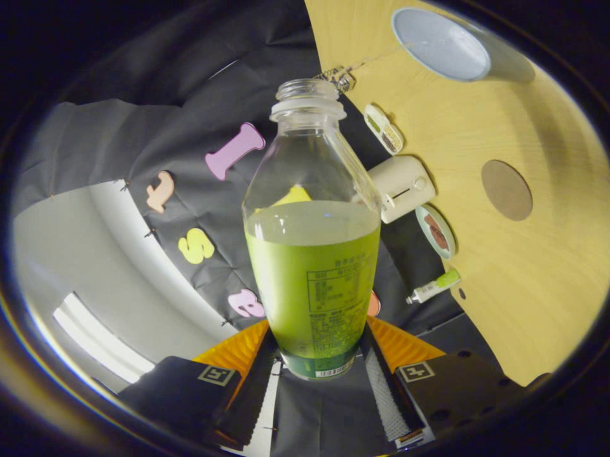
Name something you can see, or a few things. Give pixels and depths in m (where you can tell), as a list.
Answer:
- bottle (313, 241): 0.075 m
- round brown coaster (506, 190)
- pale blue cup (441, 44)
- squeeze tube (433, 287)
- small metal clip (340, 78)
- small oval case (383, 129)

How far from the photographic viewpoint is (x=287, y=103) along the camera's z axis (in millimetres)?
76

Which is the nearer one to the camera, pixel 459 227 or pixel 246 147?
pixel 459 227

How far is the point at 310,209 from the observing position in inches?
2.98

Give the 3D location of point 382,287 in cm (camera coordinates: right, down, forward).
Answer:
(35.4, 31.3, 85.6)

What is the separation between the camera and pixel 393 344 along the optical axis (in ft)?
0.292

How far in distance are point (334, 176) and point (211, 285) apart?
1.216m

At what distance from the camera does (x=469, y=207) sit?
1.224 ft

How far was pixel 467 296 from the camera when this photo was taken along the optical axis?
0.625 meters

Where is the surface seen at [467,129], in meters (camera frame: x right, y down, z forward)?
(0.255, -0.188, 0.207)

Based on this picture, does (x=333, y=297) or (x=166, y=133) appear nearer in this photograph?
(x=333, y=297)

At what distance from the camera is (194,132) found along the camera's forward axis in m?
0.754

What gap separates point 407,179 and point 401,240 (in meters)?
0.342

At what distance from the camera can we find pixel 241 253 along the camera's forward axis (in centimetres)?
95.0

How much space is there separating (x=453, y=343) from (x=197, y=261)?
1.449 m

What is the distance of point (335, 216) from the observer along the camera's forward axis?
7.6cm

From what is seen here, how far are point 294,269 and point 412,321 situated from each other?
1.093 metres

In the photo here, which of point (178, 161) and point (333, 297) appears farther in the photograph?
point (178, 161)
